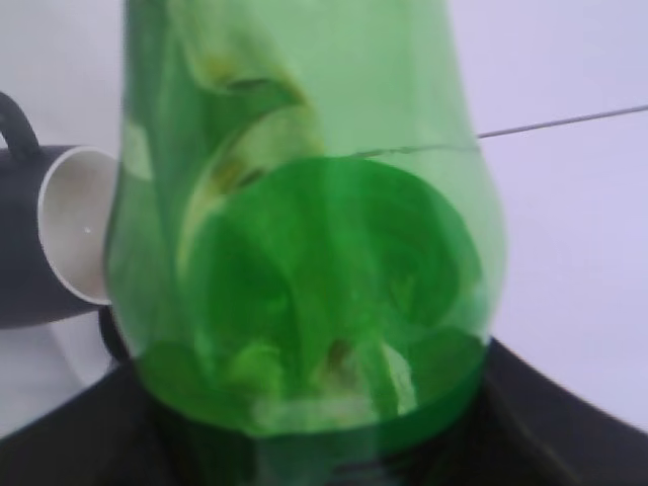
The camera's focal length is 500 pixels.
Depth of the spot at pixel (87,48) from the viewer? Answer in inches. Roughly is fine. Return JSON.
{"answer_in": 16}
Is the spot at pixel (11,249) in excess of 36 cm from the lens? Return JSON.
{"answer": false}
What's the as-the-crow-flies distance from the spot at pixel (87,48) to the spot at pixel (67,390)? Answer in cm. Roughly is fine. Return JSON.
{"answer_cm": 26}
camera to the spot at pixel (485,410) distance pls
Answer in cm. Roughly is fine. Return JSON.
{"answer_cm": 7}
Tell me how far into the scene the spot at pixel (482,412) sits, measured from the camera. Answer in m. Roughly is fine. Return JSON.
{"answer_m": 0.08}
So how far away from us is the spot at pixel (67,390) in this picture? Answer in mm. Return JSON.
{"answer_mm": 346}
